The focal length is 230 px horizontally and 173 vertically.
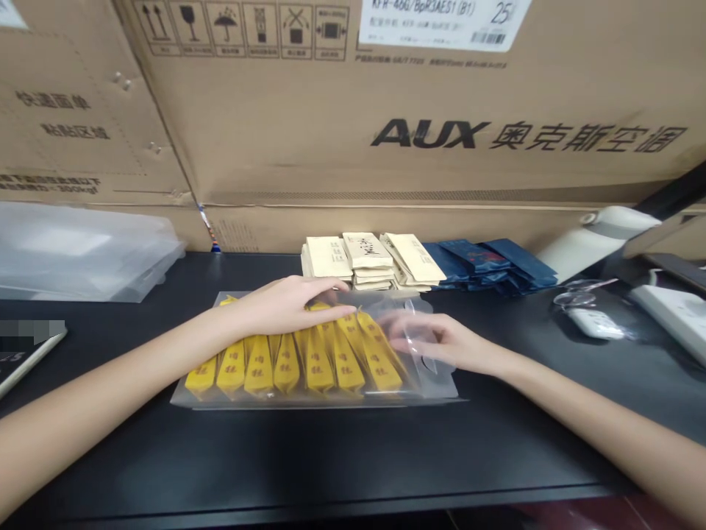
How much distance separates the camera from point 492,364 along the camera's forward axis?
24.6cm

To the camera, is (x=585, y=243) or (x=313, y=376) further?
(x=585, y=243)

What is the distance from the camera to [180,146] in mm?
253

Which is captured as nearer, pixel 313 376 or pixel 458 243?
pixel 313 376

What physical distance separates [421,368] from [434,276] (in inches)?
6.75

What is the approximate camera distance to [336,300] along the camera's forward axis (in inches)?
11.96

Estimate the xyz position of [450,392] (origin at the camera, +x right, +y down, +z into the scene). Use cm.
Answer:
(8.5, 15.0, 22.1)

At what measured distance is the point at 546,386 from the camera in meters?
0.244

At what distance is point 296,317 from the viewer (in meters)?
0.224

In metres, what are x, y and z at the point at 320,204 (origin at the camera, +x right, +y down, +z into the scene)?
(-0.052, -0.126, 0.357)

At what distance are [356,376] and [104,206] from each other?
459 millimetres

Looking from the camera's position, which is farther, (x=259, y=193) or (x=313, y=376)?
(x=259, y=193)

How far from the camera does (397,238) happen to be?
0.390 m

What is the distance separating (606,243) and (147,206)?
0.696 meters

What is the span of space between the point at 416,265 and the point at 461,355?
0.161m

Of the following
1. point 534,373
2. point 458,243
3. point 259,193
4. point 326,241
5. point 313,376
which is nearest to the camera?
point 313,376

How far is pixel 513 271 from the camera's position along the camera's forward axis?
15.62 inches

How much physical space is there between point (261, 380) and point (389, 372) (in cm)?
11.7

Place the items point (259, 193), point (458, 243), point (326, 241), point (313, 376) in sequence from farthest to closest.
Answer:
point (458, 243) → point (326, 241) → point (259, 193) → point (313, 376)

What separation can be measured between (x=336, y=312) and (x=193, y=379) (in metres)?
0.150

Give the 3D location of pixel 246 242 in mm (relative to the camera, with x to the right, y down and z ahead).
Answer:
(-196, -56, 400)

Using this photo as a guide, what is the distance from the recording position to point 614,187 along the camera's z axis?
0.444 meters

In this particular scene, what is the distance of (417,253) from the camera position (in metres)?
0.376
